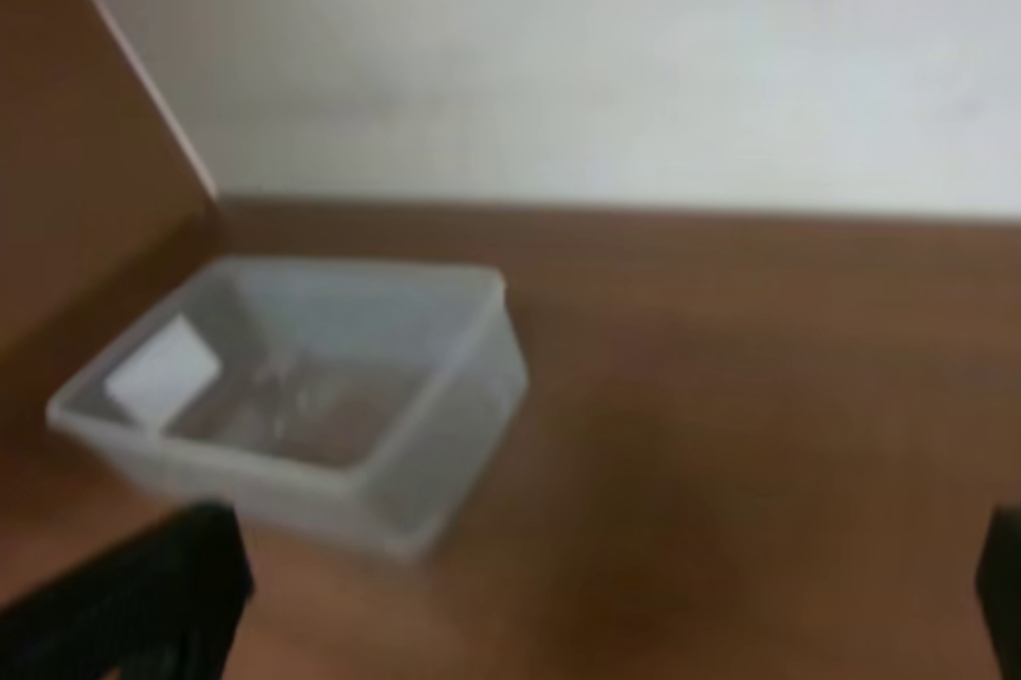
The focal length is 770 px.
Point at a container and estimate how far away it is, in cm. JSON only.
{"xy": [306, 393], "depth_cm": 65.9}
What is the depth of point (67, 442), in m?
0.691
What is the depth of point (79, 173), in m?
0.958
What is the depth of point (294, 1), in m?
0.810
